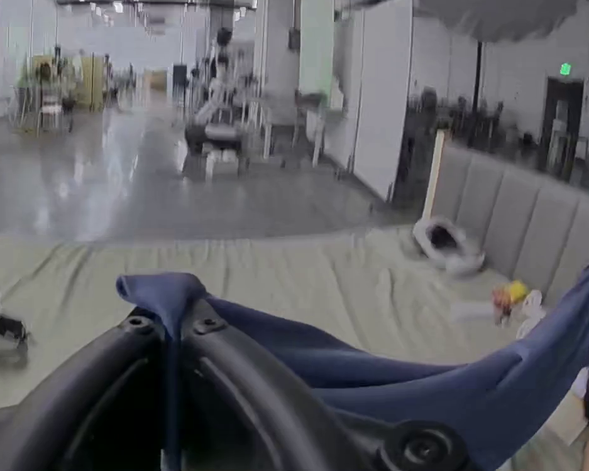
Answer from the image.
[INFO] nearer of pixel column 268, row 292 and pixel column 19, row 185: Pixel column 268, row 292
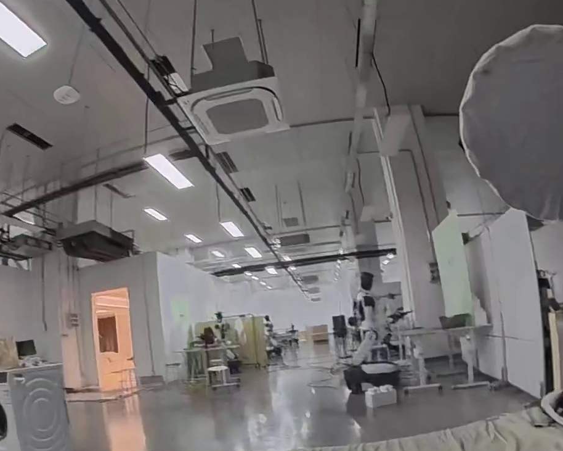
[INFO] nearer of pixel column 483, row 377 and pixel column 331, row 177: Pixel column 483, row 377
